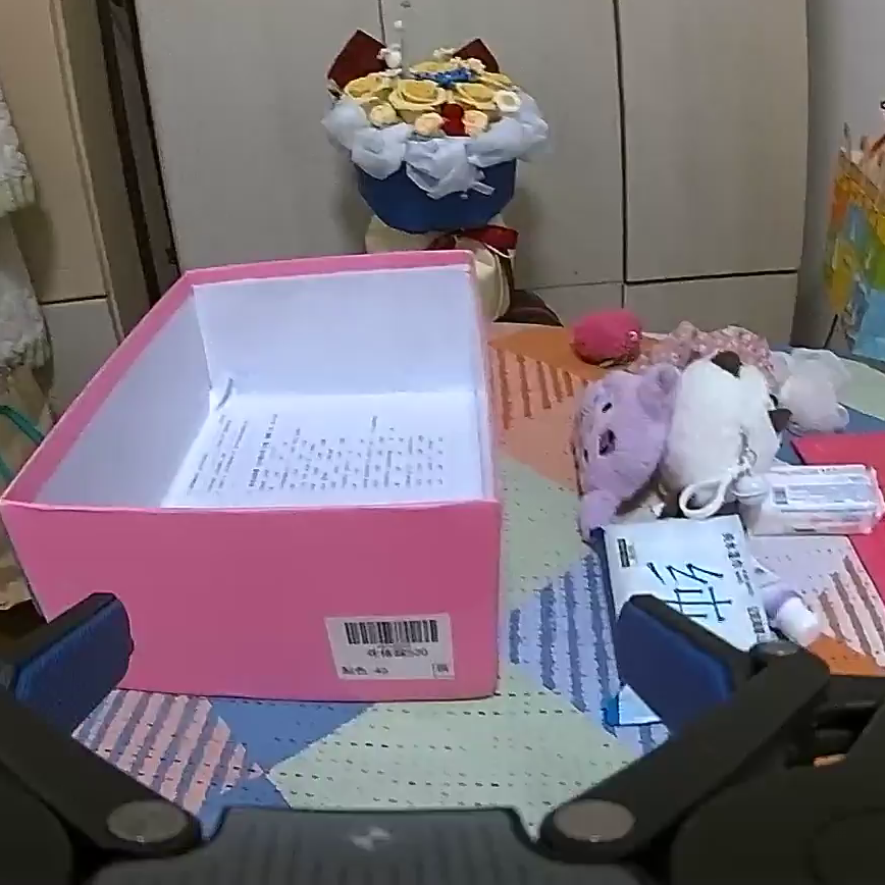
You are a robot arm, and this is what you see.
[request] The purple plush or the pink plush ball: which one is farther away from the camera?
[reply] The pink plush ball
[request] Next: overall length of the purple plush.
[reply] 0.087 m
